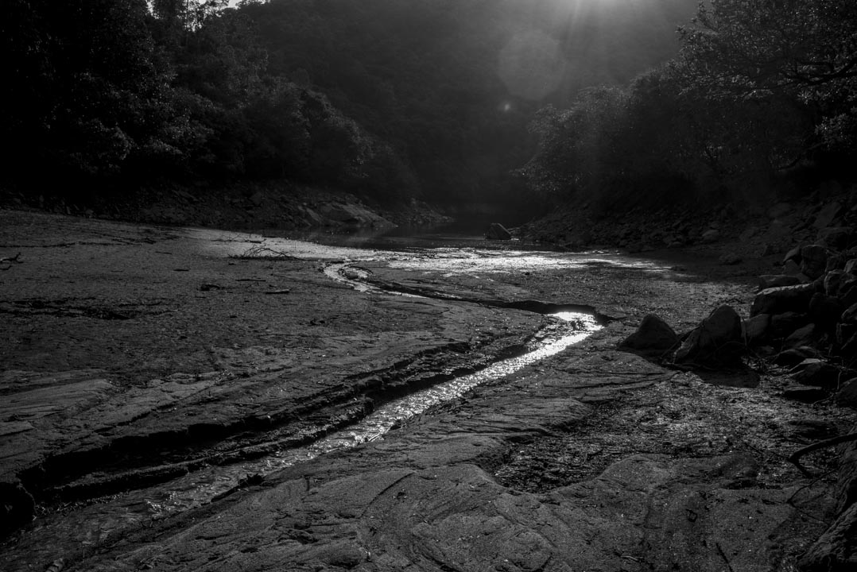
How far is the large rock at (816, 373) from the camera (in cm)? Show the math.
Opposite edges: (792, 369), (840, 376)
Actual size ≈ 32.5 cm
Size in the image = √((840 − 792)² + (376 − 369)²) = 49 px
Focal length ≈ 590 px
Depth = focal length × actual size ÷ size in the image = 590 × 32.5 ÷ 49 = 391.3 cm
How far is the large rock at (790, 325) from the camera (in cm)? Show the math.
Opposite edges: (769, 329), (808, 320)
Actual size ≈ 33.0 cm
Size in the image = √((808 − 769)² + (329 − 320)²) = 40 px
Depth = focal length × actual size ÷ size in the image = 590 × 33.0 ÷ 40 = 486.8 cm
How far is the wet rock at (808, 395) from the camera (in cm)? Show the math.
Opposite edges: (781, 392), (828, 395)
Actual size ≈ 30.0 cm
Size in the image = √((828 − 781)² + (395 − 392)²) = 47 px
Depth = focal length × actual size ÷ size in the image = 590 × 30.0 ÷ 47 = 376.6 cm
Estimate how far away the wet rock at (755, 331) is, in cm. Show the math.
Opposite edges: (757, 314), (757, 344)
Actual size ≈ 25.0 cm
Size in the image = 344 − 314 = 30 px
Depth = focal length × actual size ÷ size in the image = 590 × 25.0 ÷ 30 = 491.7 cm
